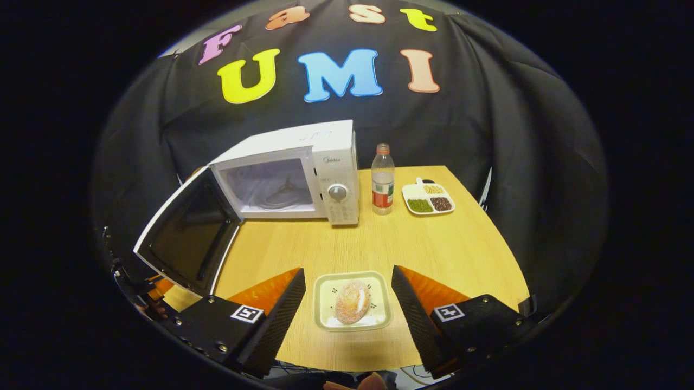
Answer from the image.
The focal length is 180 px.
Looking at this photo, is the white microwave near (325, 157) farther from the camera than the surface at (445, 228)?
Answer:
No.
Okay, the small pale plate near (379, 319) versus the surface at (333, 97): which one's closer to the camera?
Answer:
The small pale plate near (379, 319).
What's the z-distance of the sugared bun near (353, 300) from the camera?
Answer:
25.0cm.
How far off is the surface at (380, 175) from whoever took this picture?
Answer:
41.4cm.
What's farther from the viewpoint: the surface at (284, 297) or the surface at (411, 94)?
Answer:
The surface at (411, 94).
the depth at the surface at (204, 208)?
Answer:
34.6cm.
